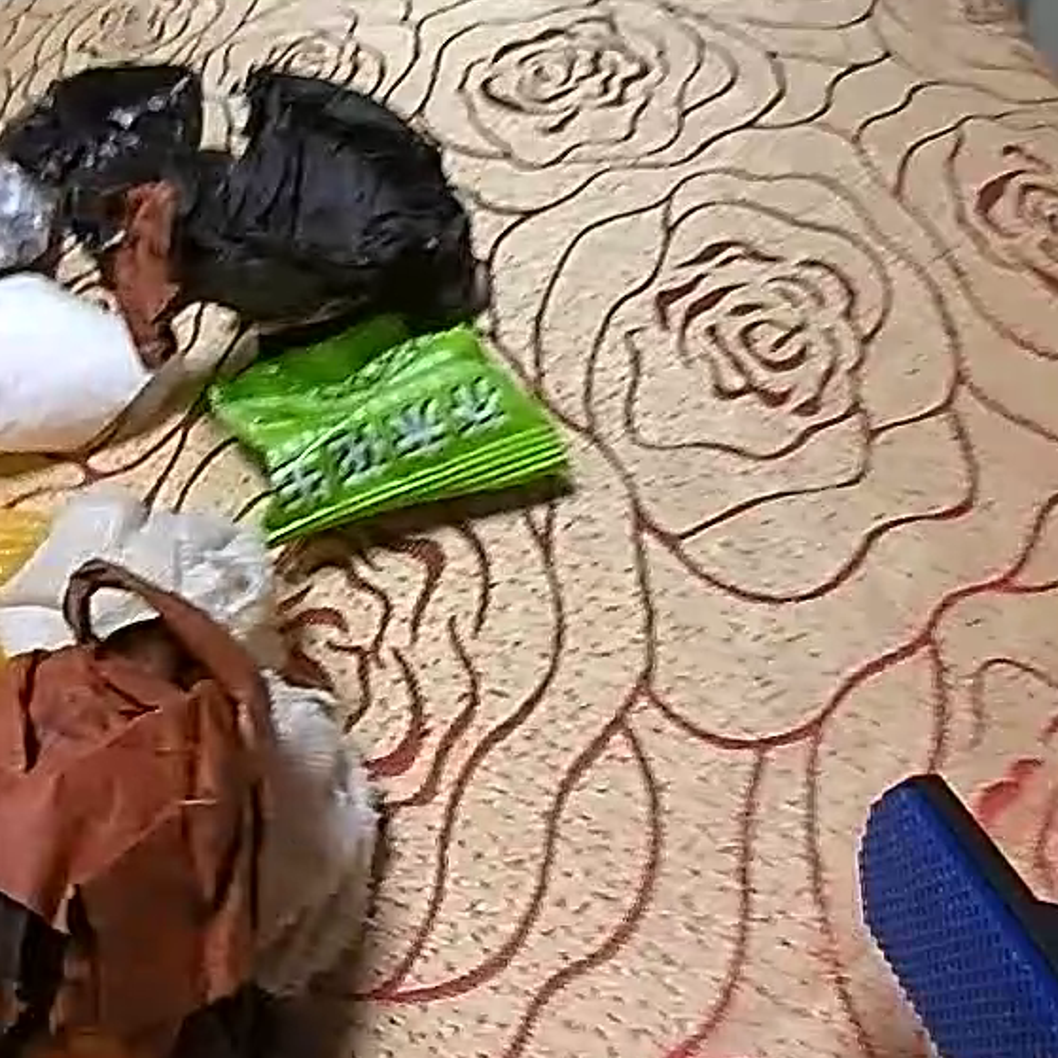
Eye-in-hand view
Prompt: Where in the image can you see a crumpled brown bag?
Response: 97,901

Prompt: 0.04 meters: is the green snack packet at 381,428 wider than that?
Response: Yes

